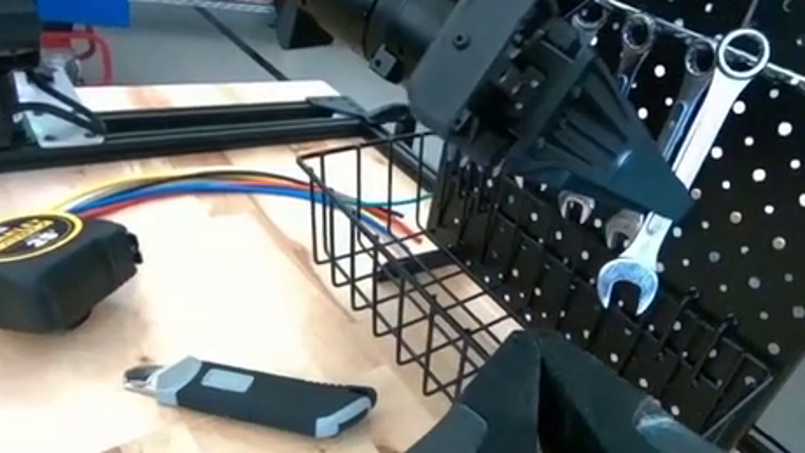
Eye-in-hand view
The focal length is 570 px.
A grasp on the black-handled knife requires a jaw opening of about 3.0 centimetres.
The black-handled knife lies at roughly 33.6 centimetres from the camera.
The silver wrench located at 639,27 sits 31.7 centimetres from the camera.
